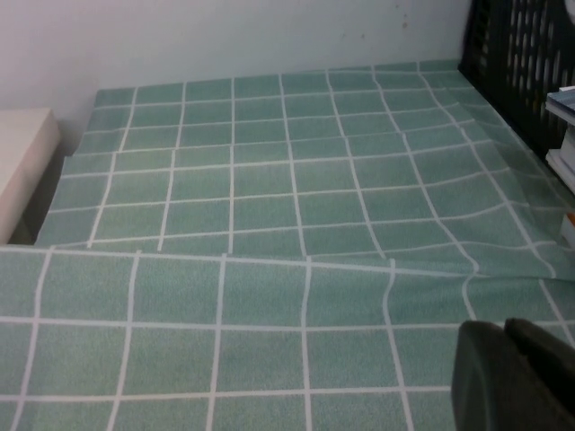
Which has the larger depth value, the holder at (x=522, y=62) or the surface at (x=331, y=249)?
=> holder at (x=522, y=62)
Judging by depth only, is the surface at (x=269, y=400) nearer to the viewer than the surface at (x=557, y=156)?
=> yes
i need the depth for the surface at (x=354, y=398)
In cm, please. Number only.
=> 26.6
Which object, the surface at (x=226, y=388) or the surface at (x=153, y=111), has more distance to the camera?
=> surface at (x=153, y=111)
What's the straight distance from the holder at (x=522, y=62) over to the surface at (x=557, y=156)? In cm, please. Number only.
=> 19.2
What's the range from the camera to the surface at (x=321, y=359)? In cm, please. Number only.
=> 28.2
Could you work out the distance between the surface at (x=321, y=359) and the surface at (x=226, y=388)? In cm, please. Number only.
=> 5.0
